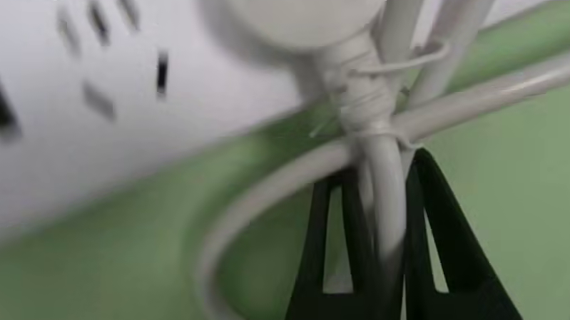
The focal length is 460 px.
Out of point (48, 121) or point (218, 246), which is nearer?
point (48, 121)

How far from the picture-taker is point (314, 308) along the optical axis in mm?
74

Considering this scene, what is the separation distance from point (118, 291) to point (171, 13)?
79 mm

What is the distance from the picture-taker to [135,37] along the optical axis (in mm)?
89

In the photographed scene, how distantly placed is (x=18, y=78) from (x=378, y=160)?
0.227ft

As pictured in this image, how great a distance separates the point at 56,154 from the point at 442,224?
7.7 cm

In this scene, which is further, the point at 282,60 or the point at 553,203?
the point at 553,203

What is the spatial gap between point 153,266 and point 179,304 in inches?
0.50

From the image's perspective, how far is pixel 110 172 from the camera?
0.317 ft

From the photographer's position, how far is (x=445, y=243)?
0.09 m

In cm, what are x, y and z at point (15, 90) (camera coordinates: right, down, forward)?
(-5.0, -1.3, 9.3)

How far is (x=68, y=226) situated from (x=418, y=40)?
0.10 metres

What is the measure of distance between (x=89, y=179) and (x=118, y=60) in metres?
0.03

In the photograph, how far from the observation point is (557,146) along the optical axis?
12.1 centimetres

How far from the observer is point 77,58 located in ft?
0.30

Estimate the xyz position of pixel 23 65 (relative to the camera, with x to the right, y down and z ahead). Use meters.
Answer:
(-0.048, -0.018, 0.092)

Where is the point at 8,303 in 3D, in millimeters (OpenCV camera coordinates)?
(-74, 39, 132)

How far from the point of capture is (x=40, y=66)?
9.2cm

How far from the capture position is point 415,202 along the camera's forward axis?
0.09 m

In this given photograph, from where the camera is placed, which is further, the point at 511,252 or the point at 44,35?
the point at 511,252

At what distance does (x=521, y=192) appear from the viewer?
0.12 metres
